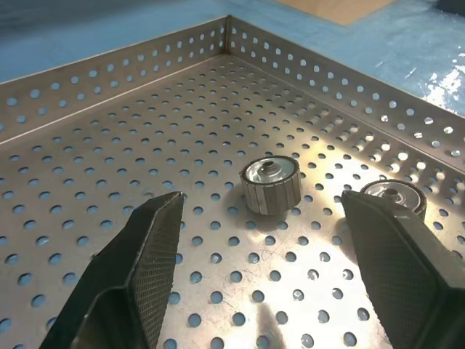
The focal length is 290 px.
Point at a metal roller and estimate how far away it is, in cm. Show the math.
Position in the image: (270, 178)
Edges: (267, 157), (276, 214)
Apparent span = √((276 - 267)² + (214 - 157)²) = 58 px
True span ≈ 3.7 cm
Depth = focal length × true span / apparent span = 290 × 3.7 / 58 = 18.5 cm
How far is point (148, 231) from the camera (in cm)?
7.2
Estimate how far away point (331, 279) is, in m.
0.156
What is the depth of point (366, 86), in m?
0.244
